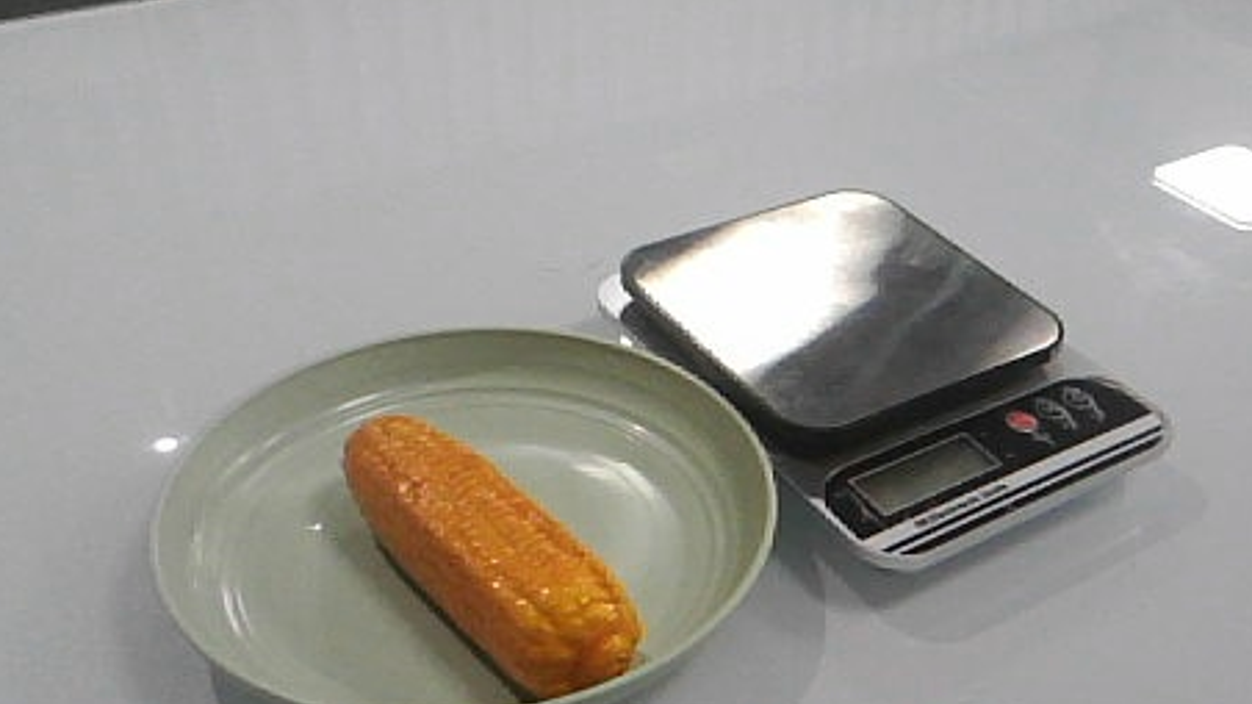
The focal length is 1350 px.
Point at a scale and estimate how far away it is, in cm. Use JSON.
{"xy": [907, 386], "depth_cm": 49.1}
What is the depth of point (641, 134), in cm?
72.6
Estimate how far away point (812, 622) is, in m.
0.451
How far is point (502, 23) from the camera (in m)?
0.829
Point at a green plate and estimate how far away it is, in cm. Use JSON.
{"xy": [272, 577], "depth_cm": 43.4}
